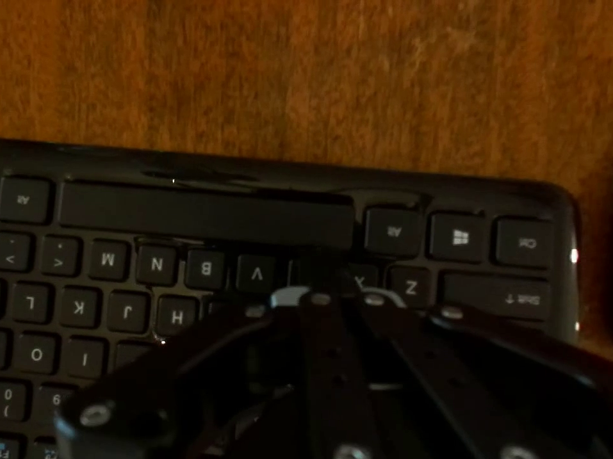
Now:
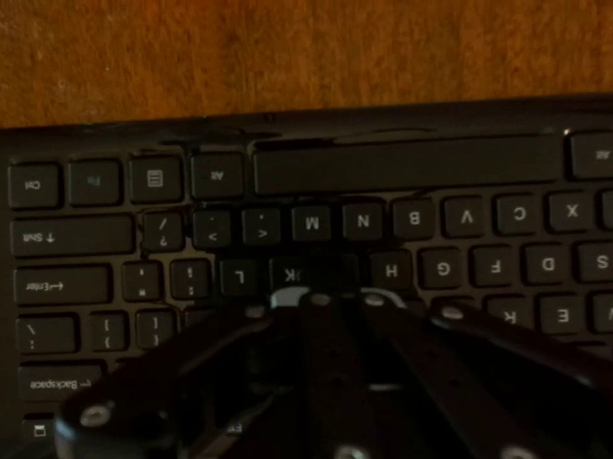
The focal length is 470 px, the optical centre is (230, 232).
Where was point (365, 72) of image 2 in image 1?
[193, 119]
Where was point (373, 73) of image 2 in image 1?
[201, 121]
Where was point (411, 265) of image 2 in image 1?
[197, 314]
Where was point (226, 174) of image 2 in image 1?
[31, 199]
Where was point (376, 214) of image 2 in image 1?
[170, 258]
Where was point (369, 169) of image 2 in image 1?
[170, 214]
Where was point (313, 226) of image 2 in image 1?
[108, 262]
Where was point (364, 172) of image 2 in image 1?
[164, 216]
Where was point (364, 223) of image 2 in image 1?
[158, 266]
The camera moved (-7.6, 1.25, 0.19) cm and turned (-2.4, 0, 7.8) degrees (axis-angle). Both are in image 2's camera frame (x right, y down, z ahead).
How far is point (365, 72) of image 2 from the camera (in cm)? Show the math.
Same point in image 1: (193, 119)
Lens distortion: small
With the camera's turn undone = (193, 119) rotated by (2.4, 0, -7.8) degrees = (176, 104)
Parallax in x = 176 - 365 = -189 px
Pixels from centre = 176 - 230 = -54 px
Depth = (focal length * move right - pixels from centre * move ahead) / parallax = (470 * (-7.6) - (-54) * 0.19) / (-189) = (-3572 - (-10.26)) / (-189) = -3561.74 / (-189) = 18.8 cm
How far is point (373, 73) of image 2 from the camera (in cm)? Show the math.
Same point in image 1: (201, 121)
Lens distortion: small
With the camera's turn undone = (201, 121) rotated by (2.4, 0, -7.8) degrees = (184, 105)
Parallax in x = 184 - 373 = -189 px
Pixels from centre = 184 - 230 = -46 px
Depth = (focal length * move right - pixels from centre * move ahead) / parallax = (470 * (-7.6) - (-46) * 0.19) / (-189) = (-3572 - (-8.74)) / (-189) = -3563.26 / (-189) = 18.9 cm
